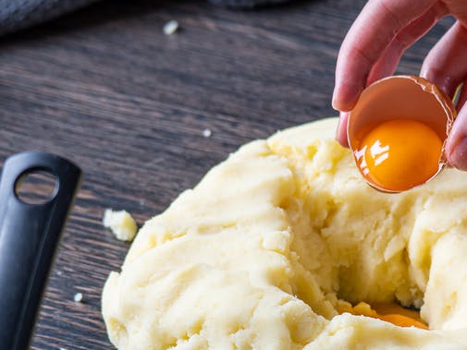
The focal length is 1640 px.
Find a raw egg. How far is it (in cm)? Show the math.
Pixel: (399, 132)
Edges: (383, 191), (415, 77)
Size in the image = √((415 − 383)² + (191 − 77)²) = 118 px
Physical size ≈ 4.5 cm
Distance from the camera = focal length × physical size ÷ size in the image = 1640 × 4.5 ÷ 118 = 62.5 cm
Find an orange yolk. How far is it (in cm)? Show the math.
Pixel: (385, 313)
Edges: (339, 304), (427, 326)
Size in the image = √((427 − 339)² + (326 − 304)²) = 91 px
Physical size ≈ 3.6 cm
Distance from the camera = focal length × physical size ÷ size in the image = 1640 × 3.6 ÷ 91 = 64.9 cm
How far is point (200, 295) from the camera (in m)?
0.600
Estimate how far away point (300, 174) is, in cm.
65.9
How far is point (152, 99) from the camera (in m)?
0.768
